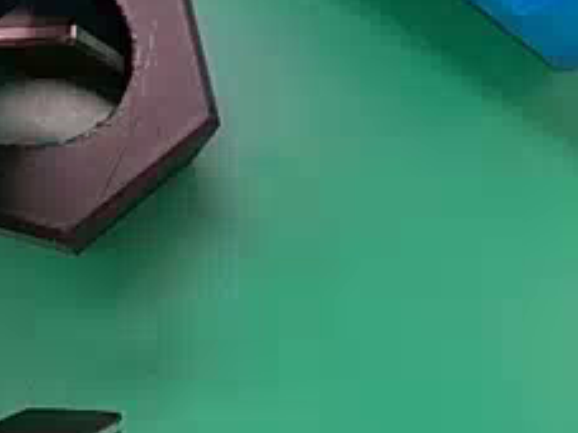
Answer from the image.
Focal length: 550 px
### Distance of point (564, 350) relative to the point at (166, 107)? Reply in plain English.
I get 21.1 centimeters.

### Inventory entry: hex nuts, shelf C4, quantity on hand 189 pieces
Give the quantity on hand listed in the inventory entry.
189 pieces

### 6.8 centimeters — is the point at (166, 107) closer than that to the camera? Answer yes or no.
no

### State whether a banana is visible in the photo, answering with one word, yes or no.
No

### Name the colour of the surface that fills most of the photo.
Green

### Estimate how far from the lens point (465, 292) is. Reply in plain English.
23.1 centimeters from the camera.

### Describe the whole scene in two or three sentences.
A dark, purplish-brown angular object with a round opening sits at the upper left on a smooth green surface. Part of a bright blue object shows in the upper right corner, and the edge of a dark object is visible at the lower left. Most of the surface in between is empty.

